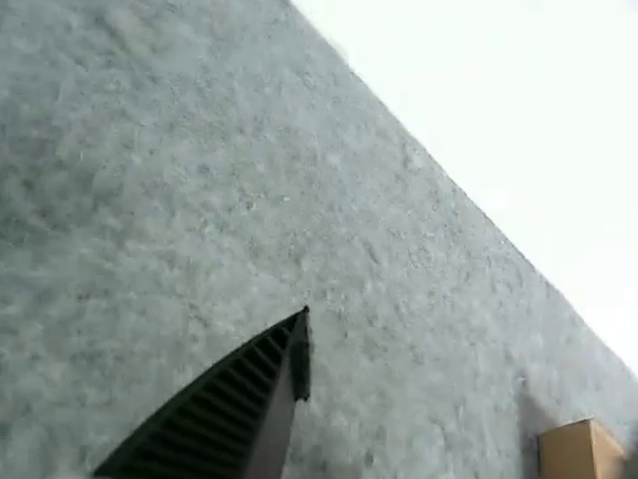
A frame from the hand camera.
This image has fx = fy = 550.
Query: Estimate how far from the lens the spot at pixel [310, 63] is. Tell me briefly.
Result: Roughly 397 mm from the viewpoint.
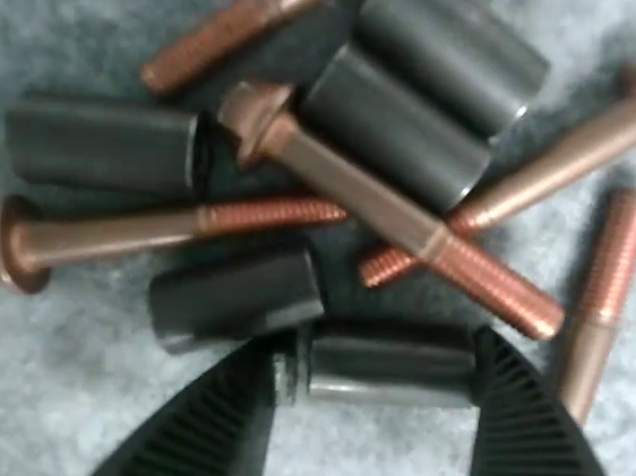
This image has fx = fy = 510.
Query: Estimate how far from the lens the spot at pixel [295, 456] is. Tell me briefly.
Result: Roughly 125 mm from the viewpoint.
